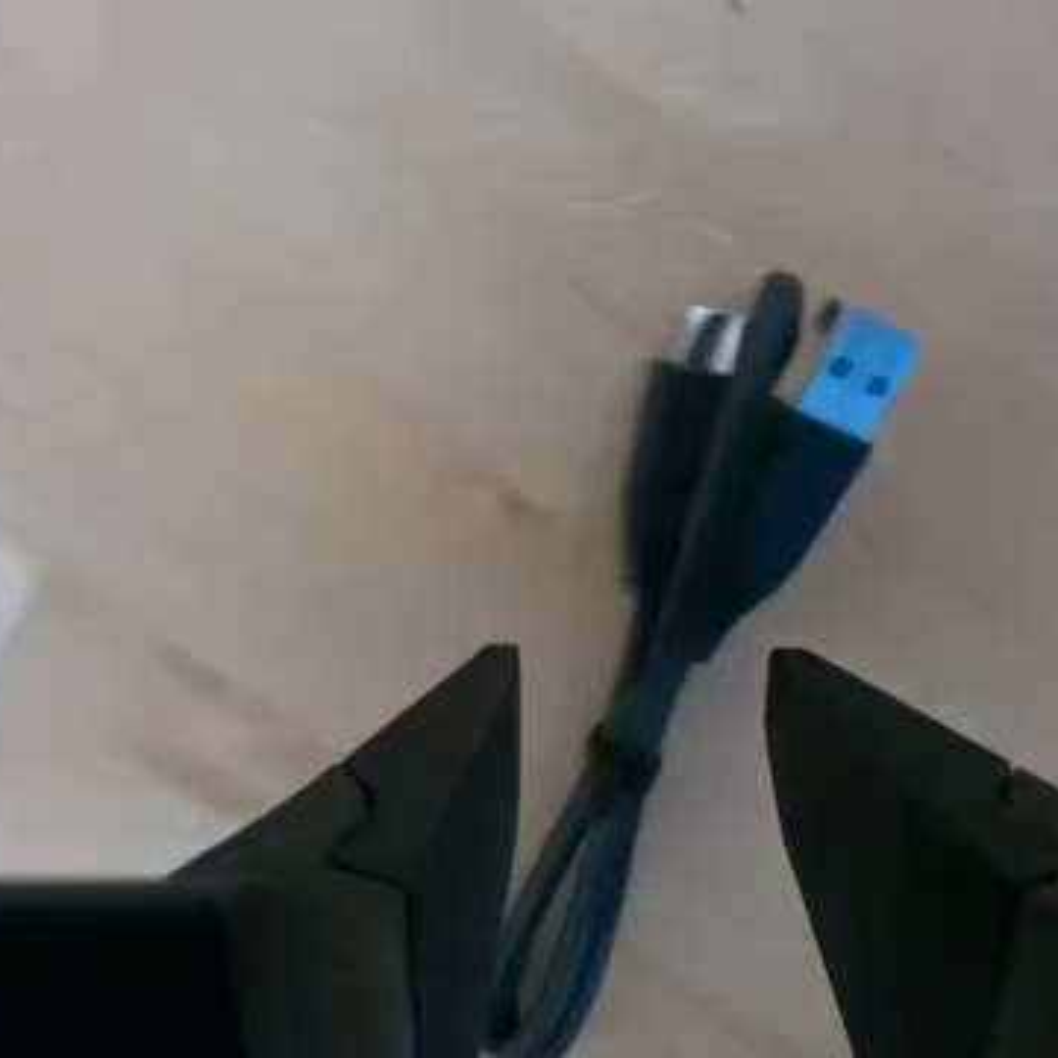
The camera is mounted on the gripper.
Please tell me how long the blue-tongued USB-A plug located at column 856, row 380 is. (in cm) 1.5
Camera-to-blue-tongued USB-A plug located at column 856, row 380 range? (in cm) 11.3
